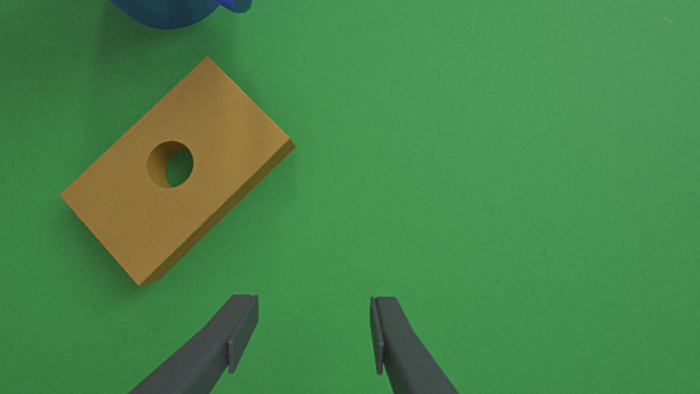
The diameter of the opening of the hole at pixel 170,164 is 2.5 centimetres.
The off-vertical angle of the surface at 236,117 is 90°.
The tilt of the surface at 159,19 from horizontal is 84°.
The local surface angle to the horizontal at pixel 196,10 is 83°.
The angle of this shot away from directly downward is 7°.
